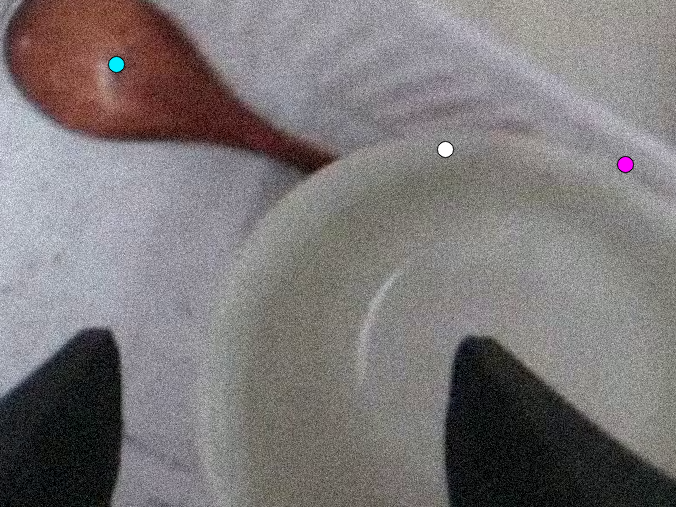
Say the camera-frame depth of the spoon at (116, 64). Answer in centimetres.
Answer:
about 22.0 cm
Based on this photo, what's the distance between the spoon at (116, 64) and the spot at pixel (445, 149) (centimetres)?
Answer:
about 8.9 cm
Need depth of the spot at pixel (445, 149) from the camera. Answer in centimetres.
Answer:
about 19.4 cm
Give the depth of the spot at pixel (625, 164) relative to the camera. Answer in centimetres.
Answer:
about 18.2 cm
